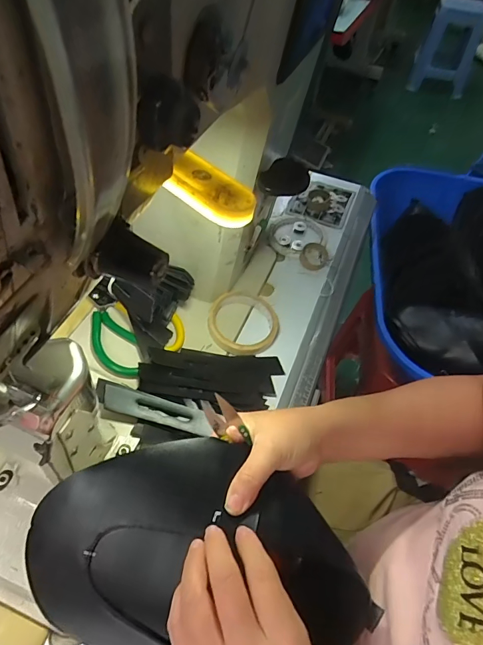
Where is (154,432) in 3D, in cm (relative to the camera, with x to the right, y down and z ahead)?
(-9.2, 11.6, 42.4)

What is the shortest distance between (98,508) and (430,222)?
2.956 ft

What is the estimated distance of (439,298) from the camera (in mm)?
726

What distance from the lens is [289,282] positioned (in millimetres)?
595

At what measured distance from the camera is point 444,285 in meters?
0.744

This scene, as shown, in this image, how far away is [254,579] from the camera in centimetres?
23.5

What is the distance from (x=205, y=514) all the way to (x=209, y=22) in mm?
294

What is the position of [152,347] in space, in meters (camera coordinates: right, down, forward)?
(-0.104, 0.029, 0.471)

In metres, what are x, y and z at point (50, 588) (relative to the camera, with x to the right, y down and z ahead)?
(-0.134, 0.187, 0.283)

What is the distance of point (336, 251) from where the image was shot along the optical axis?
0.645m

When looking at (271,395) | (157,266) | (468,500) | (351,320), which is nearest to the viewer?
(157,266)

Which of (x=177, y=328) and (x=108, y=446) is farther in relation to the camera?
(x=177, y=328)

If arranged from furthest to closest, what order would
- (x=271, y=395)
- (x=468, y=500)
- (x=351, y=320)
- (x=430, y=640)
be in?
1. (x=351, y=320)
2. (x=271, y=395)
3. (x=468, y=500)
4. (x=430, y=640)

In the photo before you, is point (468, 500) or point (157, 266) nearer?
point (157, 266)

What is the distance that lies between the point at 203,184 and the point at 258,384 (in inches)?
11.32

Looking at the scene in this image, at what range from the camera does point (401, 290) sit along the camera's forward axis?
29.52 inches

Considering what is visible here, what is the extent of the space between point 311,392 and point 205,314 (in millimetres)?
172

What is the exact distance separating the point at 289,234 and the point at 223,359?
0.845 ft

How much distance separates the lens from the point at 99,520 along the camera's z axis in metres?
0.281

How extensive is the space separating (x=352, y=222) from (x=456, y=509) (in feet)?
1.649

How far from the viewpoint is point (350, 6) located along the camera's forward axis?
116.7 centimetres

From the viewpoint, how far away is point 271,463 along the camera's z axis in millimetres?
296
